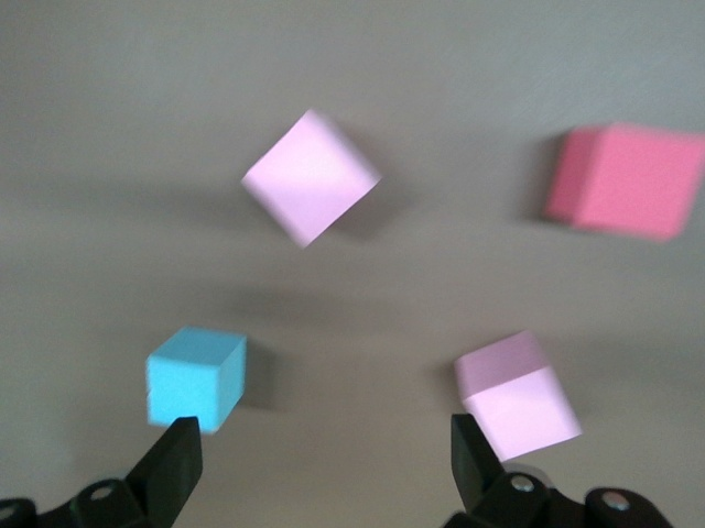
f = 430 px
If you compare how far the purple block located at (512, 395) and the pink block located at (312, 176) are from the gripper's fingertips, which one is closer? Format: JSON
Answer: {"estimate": "pink block"}
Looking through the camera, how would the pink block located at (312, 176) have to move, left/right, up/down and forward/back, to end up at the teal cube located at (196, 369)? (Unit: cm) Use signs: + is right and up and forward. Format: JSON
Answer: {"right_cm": -9.4, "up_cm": -13.5, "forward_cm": 5.7}
